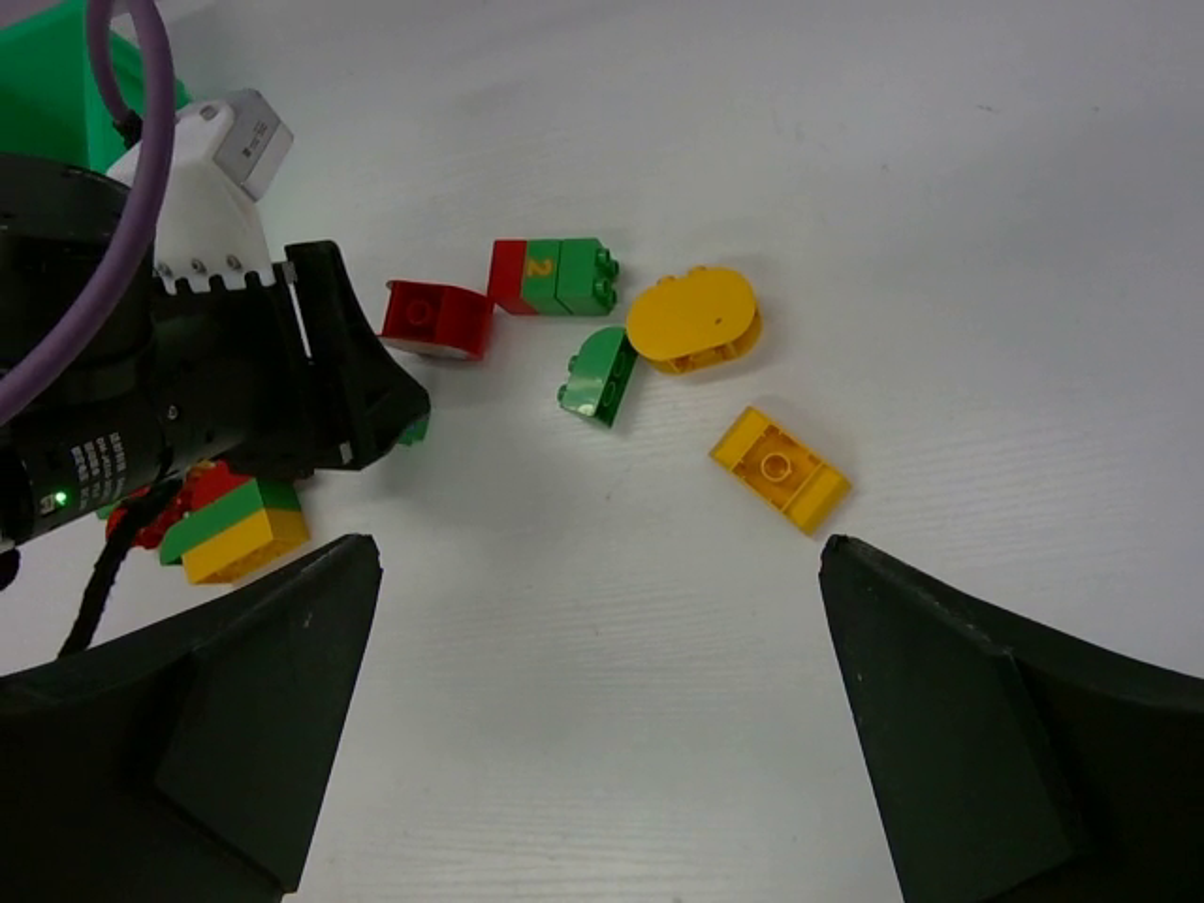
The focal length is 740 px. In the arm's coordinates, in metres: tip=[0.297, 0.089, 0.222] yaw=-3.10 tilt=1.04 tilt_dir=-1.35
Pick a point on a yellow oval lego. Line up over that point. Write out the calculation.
Yellow oval lego: pixel (691, 320)
Where the gripper would land: (739, 559)
Offset right in the image ≈ -0.015 m
Offset up in the image ≈ 0.113 m
Image right, in the arm's axes = (cos(yaw), sin(yaw)) = (cos(-3.10), sin(-3.10)) = (-0.999, -0.042)
Image up, in the arm's axes = (-sin(yaw), cos(yaw)) = (0.042, -0.999)
Move = offset right × image right + offset up × image up = -0.015 × (-0.999, -0.042) + 0.113 × (0.042, -0.999) = (0.020, -0.112) m
New position = tip + move = (0.297, 0.089) + (0.020, -0.112) = (0.317, -0.023) m
Distance to move = √(0.020² + (-0.112)²) = 0.114 m
Lined up already (within 0.02 m)? 0.114 ≥ 0.02, so no
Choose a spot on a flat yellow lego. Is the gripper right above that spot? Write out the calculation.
Flat yellow lego: pixel (781, 471)
Where the gripper would land: (739, 559)
Offset right in the image ≈ 0.022 m
Offset up in the image ≈ 0.041 m
Image right, in the arm's axes = (cos(yaw), sin(yaw)) = (cos(-3.10), sin(-3.10)) = (-0.999, -0.042)
Image up, in the arm's axes = (-sin(yaw), cos(yaw)) = (0.042, -0.999)
Move = offset right × image right + offset up × image up = 0.022 × (-0.999, -0.042) + 0.041 × (0.042, -0.999) = (-0.020, -0.042) m
New position = tip + move = (0.297, 0.089) + (-0.020, -0.042) = (0.277, 0.047) m
Distance to move = √((-0.020)² + (-0.042)²) = 0.047 m
Lined up (within 0.02 m)? 0.047 ≥ 0.02, so no
